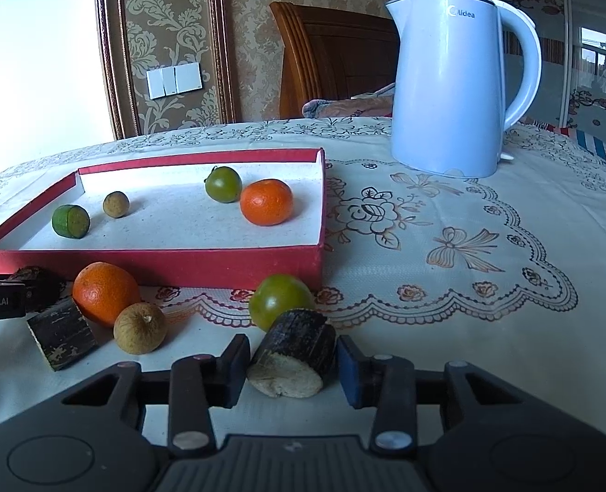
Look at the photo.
* **camera range to pixel (331, 82):** 123 centimetres
* **proximity winner pixel (223, 264) vs pixel (443, 186):** Pixel (223, 264)
* **pixel (299, 263) depth (from camera):** 20 centimetres
* **pixel (382, 233) depth from viewpoint:** 27 centimetres
* **pixel (248, 100) depth estimate:** 117 centimetres
* **camera-to-pixel (418, 7) distance:** 31 centimetres
* **pixel (299, 263) distance from pixel (382, 233):** 10 centimetres
